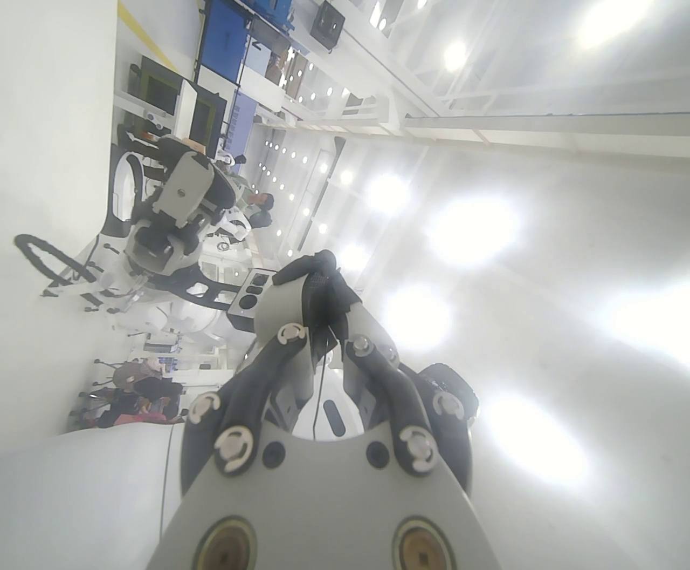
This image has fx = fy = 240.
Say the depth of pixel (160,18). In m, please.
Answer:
Somewhere near 2.73 m.
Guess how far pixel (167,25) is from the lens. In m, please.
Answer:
About 2.98 m.
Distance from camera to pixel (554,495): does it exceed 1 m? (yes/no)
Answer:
Yes
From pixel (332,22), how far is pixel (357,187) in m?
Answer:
2.79 m or so.
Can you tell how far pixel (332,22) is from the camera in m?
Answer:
About 4.26 m from the camera.
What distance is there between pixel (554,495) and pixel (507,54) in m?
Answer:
6.13 m or so.
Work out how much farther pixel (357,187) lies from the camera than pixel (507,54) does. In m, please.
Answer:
1.84 m behind.
